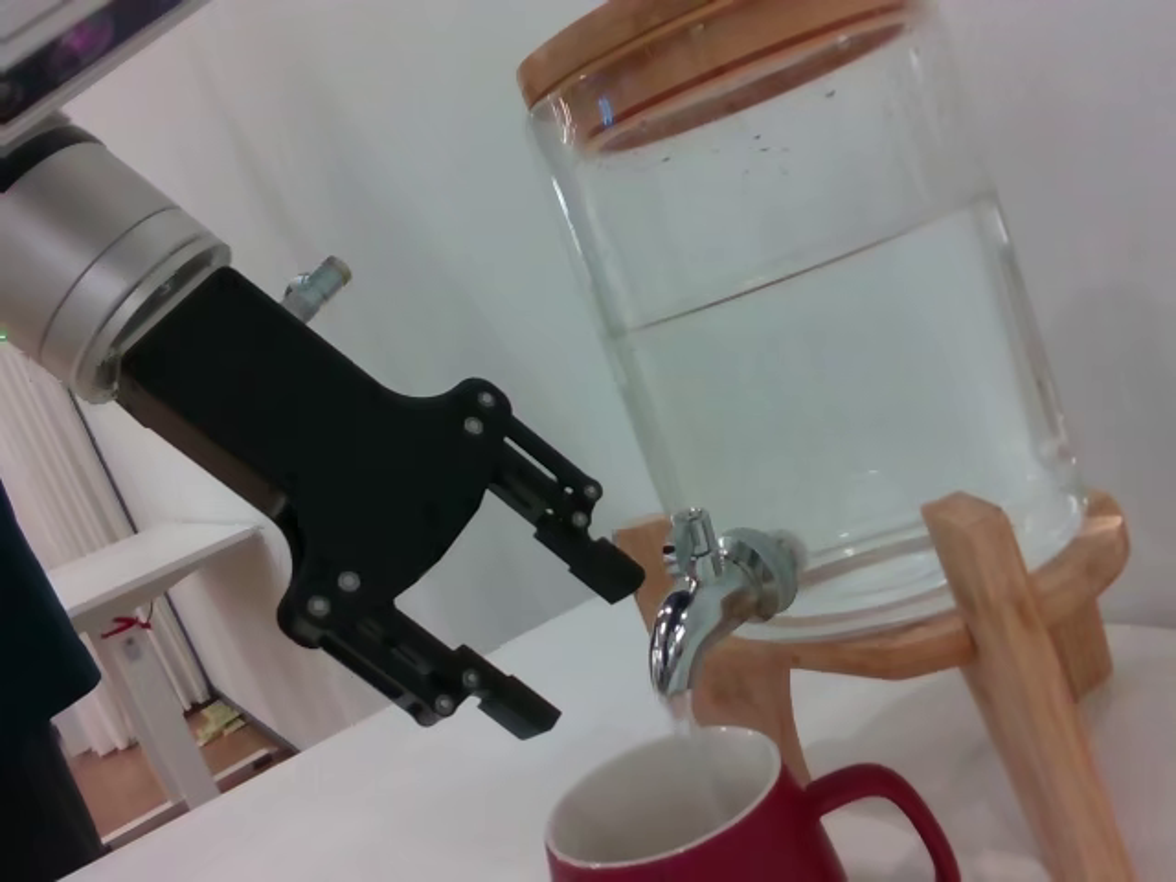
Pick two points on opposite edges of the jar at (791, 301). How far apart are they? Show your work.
Physical size ≈ 14.5 cm
Endpoints: (612, 358), (1008, 233)
Size in pixels = sqrt((1008 - 612)^2 + (358 - 233)^2) = 415 px
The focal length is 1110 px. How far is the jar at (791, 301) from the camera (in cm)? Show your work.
Distance = focal length * physical size / size in pixels = 1110 * 14.5 / 415 = 38.8 cm
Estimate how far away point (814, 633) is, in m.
0.404
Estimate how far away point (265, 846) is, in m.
0.676
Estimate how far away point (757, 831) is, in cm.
34.3
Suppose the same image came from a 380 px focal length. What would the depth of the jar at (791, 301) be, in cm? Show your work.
Distance = focal length * physical size / size in pixels = 380 * 14.5 / 415 = 13.3 cm
